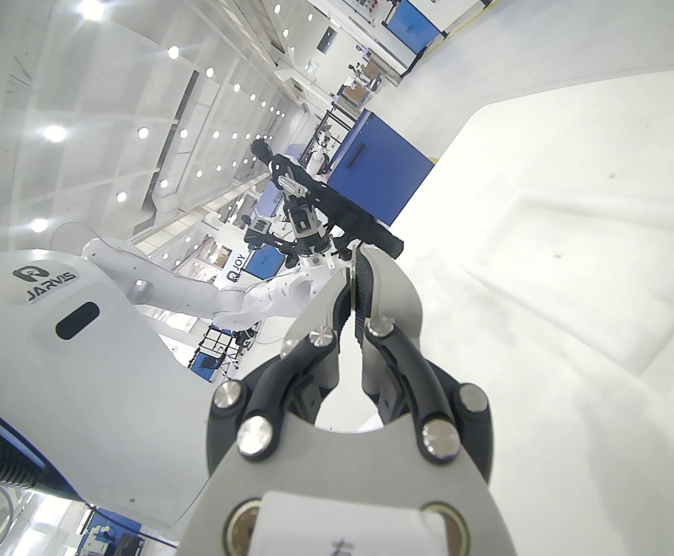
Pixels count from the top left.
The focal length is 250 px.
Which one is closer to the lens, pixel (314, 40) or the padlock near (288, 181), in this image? The padlock near (288, 181)
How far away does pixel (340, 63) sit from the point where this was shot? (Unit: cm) 571.7 cm
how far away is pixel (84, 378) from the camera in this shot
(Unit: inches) 11.6 in
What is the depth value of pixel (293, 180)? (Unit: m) 0.404 m
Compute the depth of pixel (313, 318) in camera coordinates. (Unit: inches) 3.8 in
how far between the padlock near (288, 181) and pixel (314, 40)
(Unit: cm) 727.1 cm
